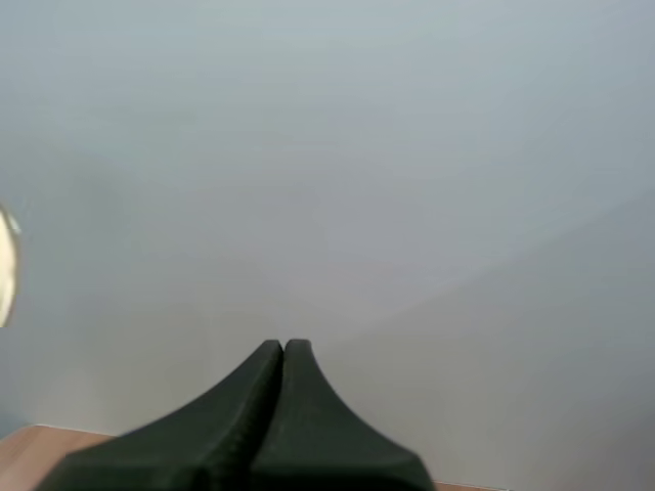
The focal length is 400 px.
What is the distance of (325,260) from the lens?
406 mm

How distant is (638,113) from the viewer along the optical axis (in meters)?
0.29

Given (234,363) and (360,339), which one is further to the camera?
(234,363)

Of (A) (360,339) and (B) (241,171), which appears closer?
(B) (241,171)

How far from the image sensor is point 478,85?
0.975ft

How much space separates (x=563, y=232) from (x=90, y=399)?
0.72m

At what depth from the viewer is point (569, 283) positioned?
37.8cm

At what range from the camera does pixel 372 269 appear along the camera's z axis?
15.91 inches

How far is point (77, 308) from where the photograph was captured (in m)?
0.52

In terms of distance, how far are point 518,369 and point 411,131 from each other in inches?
11.92

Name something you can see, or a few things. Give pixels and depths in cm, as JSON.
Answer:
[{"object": "lid", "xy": [5, 279], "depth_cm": 22.0}]

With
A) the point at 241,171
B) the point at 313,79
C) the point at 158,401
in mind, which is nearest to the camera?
the point at 313,79

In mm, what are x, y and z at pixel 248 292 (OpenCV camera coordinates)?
(-93, 49, 449)

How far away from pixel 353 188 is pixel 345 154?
0.105ft

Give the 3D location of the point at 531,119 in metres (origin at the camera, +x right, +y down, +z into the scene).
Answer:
(0.155, -0.100, 0.305)

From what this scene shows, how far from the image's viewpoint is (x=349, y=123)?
32.7cm

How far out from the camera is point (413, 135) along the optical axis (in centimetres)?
32.4

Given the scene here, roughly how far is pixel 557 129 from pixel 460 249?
0.420 feet
